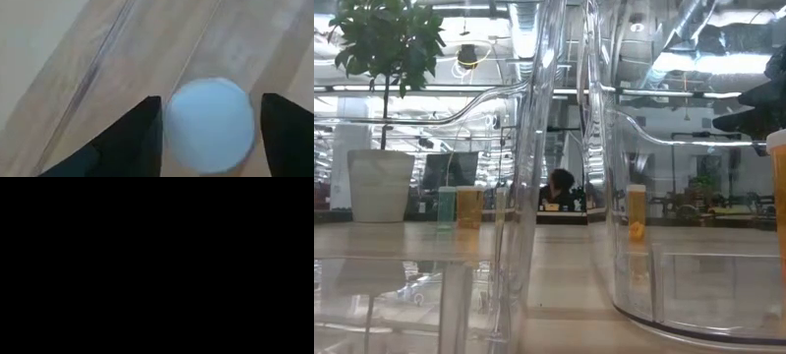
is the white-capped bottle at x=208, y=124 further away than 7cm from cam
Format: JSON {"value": true}
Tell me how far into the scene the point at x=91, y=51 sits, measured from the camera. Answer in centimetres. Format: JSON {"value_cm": 18.1}
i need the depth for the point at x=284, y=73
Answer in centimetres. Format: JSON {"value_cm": 16.9}
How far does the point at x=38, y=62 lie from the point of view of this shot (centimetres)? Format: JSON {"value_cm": 18.3}
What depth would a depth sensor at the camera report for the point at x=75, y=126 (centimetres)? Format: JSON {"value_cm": 17.8}
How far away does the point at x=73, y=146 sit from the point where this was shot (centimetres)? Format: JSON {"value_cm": 17.6}
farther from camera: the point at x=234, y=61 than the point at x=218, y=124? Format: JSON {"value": true}
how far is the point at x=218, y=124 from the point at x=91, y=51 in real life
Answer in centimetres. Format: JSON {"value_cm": 9.6}
